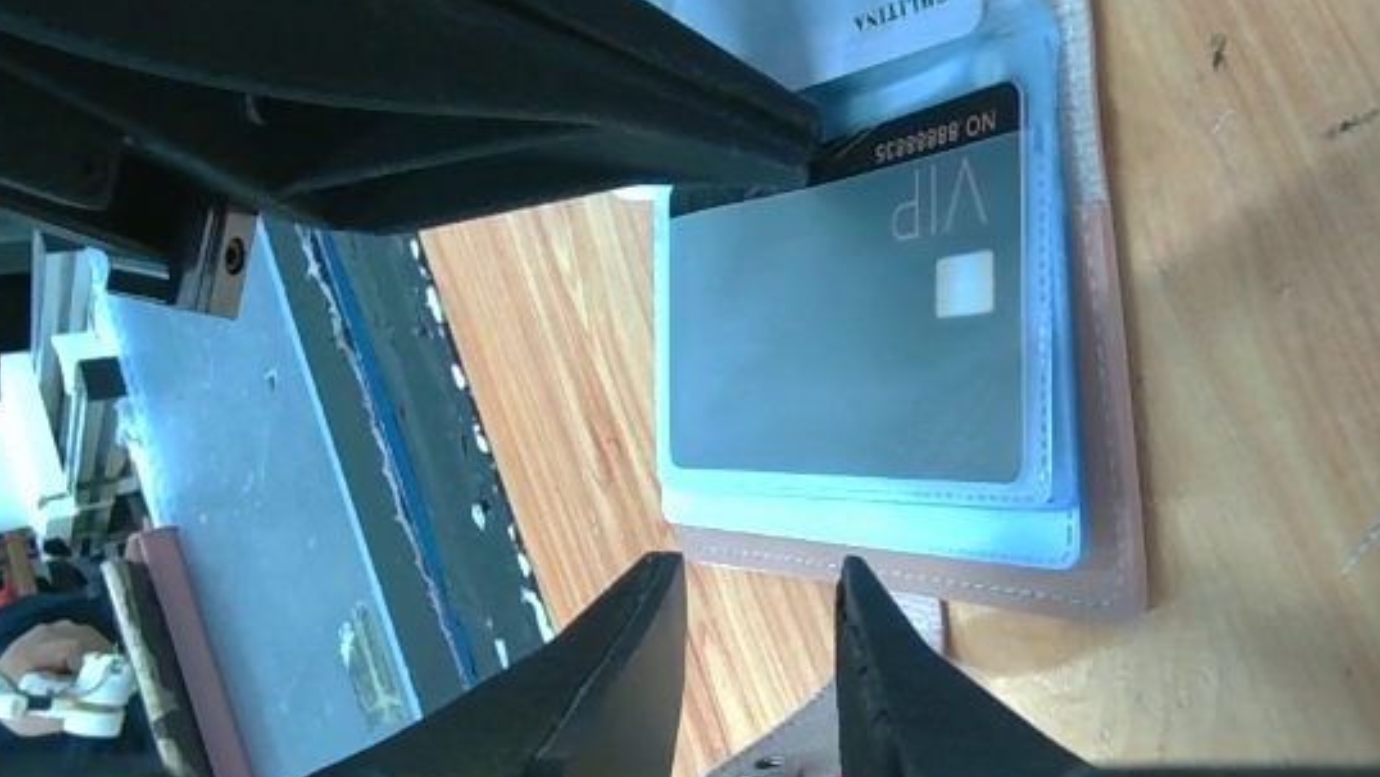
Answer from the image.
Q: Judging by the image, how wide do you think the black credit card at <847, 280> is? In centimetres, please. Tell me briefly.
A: To fit around the black credit card at <847, 280>, the fingers should spread 5cm.
